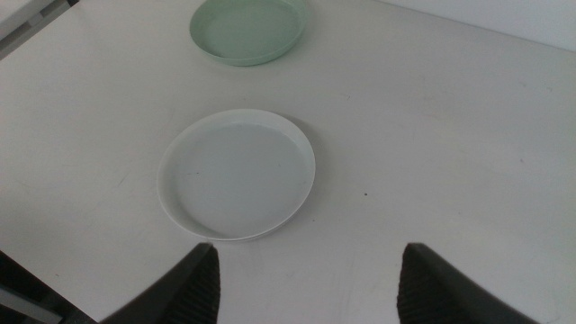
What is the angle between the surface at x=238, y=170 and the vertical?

90°.

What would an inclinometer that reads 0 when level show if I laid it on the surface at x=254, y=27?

1°.

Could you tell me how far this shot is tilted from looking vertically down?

35°.

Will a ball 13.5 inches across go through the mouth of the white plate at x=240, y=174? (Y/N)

N.

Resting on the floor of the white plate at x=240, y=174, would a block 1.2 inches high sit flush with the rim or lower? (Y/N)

N.

